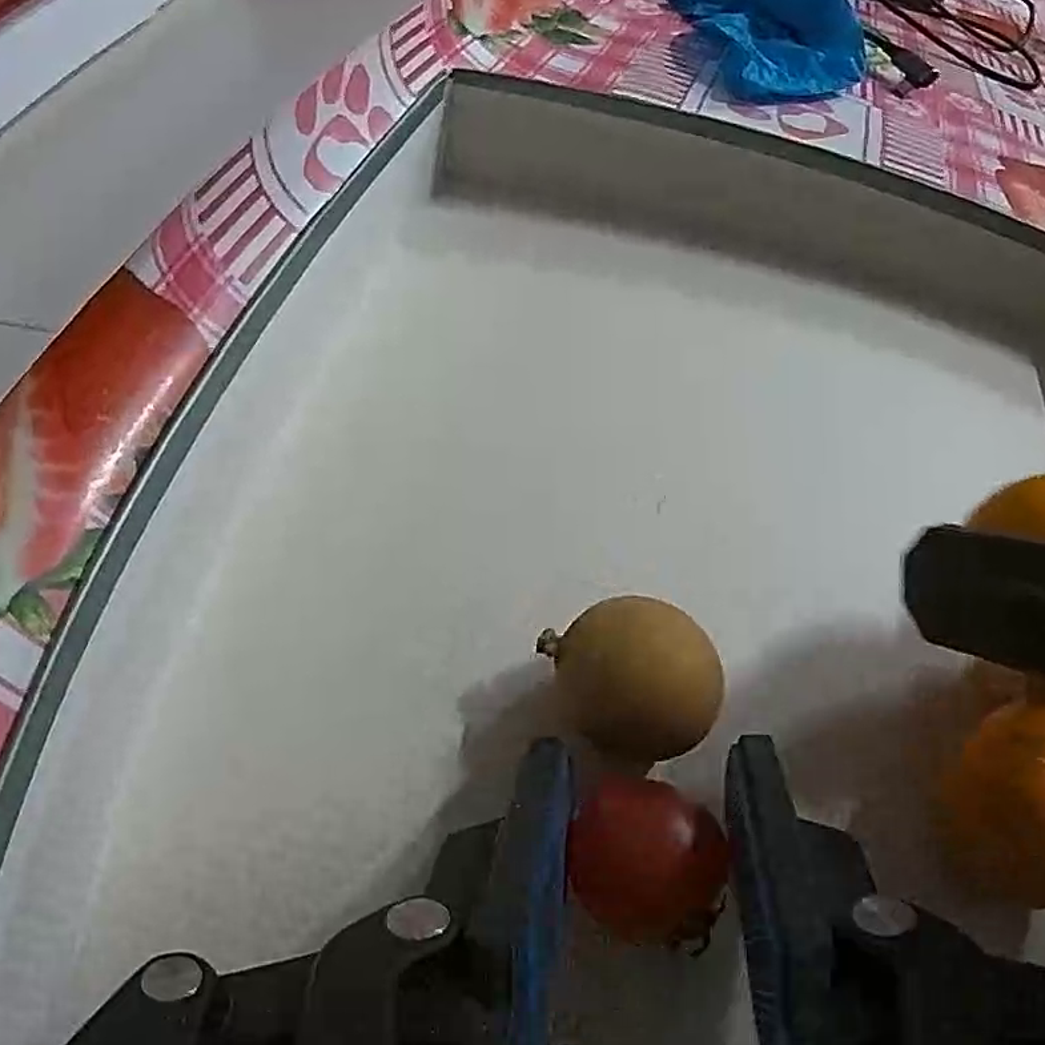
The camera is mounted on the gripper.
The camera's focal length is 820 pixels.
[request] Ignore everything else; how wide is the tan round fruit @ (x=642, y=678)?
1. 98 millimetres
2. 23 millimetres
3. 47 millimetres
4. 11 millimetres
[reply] 2
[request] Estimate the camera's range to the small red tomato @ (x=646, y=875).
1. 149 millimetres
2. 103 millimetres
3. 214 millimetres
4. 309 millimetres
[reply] 2
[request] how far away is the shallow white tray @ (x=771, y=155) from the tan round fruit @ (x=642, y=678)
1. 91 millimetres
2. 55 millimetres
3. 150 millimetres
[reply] 3
